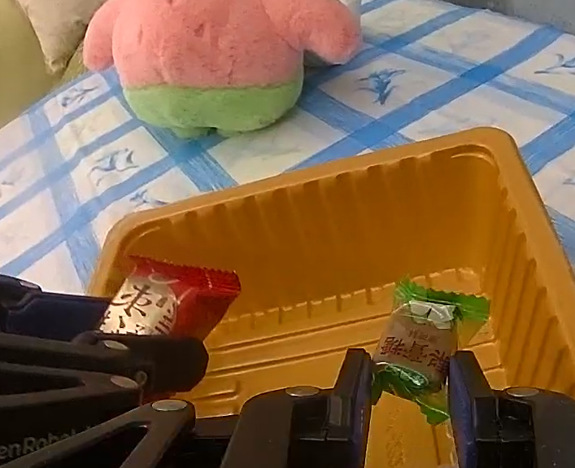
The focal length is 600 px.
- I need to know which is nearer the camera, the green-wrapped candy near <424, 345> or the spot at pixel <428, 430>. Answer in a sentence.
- In this photo, of the green-wrapped candy near <424, 345> and the spot at pixel <428, 430>, the one closer to the camera is the green-wrapped candy near <424, 345>.
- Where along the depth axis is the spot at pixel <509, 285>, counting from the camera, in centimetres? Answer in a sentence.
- In camera coordinates, the spot at pixel <509, 285> has a depth of 24.1 cm.
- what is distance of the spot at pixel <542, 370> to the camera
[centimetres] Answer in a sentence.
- From where the picture was taken, the spot at pixel <542, 370> is about 20.0 cm away.
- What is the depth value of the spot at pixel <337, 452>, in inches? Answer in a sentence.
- The spot at pixel <337, 452> has a depth from the camera of 3.6 in.
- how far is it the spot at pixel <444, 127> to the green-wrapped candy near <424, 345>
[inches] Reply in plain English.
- Straight-line distance, the spot at pixel <444, 127> to the green-wrapped candy near <424, 345>: 11.8 in.
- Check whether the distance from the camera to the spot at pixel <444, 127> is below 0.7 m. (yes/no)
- yes
